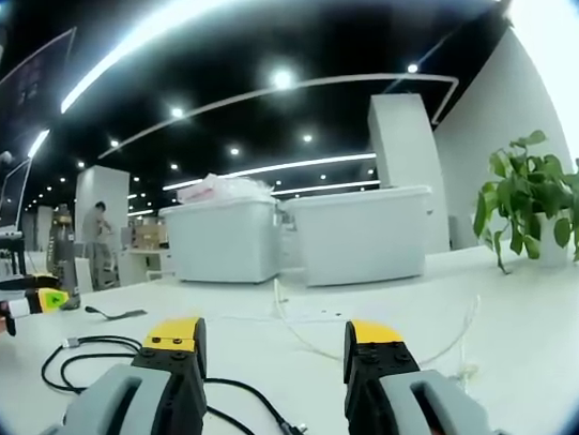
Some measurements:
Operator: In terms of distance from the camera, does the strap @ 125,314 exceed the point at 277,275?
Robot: no
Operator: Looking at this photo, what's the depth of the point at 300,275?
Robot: roughly 80.8 centimetres
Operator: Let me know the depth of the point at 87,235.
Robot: roughly 317.5 centimetres
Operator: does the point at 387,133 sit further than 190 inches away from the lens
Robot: no
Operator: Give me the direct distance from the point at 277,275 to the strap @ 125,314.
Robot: roughly 56.7 centimetres
